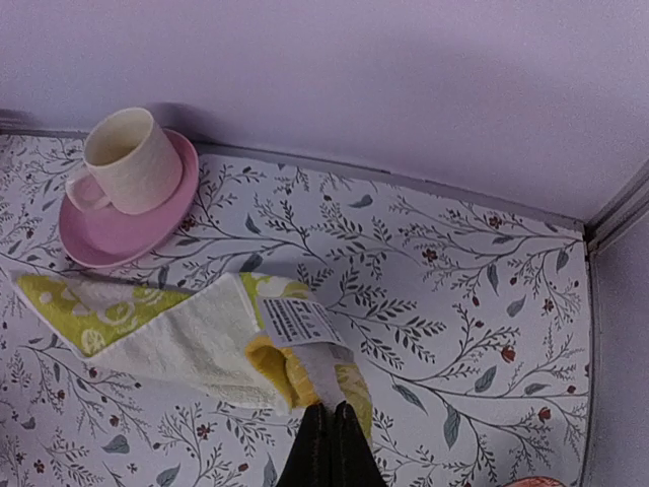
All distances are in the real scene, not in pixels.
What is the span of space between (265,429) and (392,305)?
0.16 metres

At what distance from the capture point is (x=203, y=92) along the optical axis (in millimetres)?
354

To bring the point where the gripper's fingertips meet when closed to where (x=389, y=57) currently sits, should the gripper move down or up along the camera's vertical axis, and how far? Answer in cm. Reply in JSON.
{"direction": "up", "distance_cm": 21.2}

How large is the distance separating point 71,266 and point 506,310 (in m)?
0.49

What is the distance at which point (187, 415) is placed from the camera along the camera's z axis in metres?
0.27

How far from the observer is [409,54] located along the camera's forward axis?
26.1 centimetres

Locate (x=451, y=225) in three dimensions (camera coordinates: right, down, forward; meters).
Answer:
(0.135, -0.016, 0.353)

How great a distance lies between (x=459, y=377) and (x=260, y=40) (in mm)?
360

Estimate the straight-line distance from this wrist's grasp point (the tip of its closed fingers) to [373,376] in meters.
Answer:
0.21

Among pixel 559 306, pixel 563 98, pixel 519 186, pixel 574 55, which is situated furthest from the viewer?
pixel 519 186

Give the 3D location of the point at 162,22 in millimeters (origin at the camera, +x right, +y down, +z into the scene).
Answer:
(-165, -220, 273)

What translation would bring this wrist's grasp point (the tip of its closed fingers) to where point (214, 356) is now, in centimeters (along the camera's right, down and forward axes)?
(-10.1, 5.1, 19.2)

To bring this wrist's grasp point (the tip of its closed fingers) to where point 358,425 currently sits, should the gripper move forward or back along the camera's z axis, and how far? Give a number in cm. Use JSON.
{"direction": "back", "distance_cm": 1.7}

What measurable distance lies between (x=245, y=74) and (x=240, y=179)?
0.397 ft

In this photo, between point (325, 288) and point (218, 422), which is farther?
point (325, 288)

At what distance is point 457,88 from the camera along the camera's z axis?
0.28 meters

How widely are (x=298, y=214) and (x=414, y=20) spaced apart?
0.728 ft

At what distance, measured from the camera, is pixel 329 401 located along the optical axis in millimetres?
90

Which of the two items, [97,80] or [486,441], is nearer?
[486,441]

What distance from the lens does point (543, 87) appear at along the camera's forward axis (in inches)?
9.57

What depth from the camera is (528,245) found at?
34.0 cm

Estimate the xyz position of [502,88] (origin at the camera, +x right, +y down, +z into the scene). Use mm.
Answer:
(157, -136, 260)

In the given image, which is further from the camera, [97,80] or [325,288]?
[97,80]

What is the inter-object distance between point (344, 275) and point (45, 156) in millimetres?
526

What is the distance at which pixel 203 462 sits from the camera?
0.25 meters

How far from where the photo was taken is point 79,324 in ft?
0.93

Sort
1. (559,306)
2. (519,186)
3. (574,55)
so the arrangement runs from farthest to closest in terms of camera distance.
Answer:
(519,186)
(559,306)
(574,55)
